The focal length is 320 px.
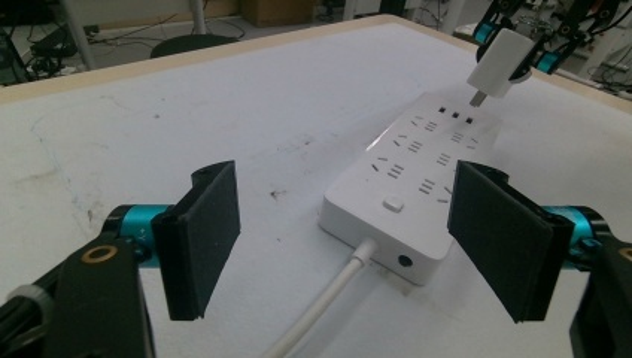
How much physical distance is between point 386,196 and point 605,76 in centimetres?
366.7

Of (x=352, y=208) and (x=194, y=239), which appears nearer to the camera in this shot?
(x=194, y=239)

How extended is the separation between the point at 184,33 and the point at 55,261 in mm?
2431

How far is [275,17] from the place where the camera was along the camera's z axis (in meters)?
2.689

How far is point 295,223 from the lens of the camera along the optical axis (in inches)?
9.32

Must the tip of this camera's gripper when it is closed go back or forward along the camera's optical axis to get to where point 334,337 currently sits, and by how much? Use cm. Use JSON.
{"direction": "forward", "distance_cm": 6.5}

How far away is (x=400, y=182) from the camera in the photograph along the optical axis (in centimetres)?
23.7

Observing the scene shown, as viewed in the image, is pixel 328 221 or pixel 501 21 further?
pixel 501 21

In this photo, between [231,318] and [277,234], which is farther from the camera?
[277,234]

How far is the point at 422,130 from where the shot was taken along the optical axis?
295 mm

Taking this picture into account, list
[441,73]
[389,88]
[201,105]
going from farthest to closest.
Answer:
[441,73], [389,88], [201,105]

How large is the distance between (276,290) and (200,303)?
0.411 ft

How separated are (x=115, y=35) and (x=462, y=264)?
2.557 m

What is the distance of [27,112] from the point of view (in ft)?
0.981

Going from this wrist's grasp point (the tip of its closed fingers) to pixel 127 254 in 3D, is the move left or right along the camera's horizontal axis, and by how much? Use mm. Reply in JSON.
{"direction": "left", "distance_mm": 48}

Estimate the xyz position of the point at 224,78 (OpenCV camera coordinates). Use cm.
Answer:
(-11.2, -12.3, 39.3)

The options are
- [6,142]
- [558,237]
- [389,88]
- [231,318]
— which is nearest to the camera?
[558,237]

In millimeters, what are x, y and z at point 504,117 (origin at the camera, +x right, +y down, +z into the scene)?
(235, -77, 401)

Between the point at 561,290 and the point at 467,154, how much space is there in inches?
4.66

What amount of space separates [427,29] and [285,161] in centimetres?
52.9

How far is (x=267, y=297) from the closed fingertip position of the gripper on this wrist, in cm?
10.8

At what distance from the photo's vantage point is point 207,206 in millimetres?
82

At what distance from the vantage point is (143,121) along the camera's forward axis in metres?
0.308

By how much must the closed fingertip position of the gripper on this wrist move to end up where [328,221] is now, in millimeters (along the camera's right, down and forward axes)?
(-1, 22, 112)

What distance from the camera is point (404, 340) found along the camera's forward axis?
182 millimetres

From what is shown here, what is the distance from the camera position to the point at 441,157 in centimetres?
26.8

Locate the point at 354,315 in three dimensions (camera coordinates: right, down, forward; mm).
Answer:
(22, 80, 190)
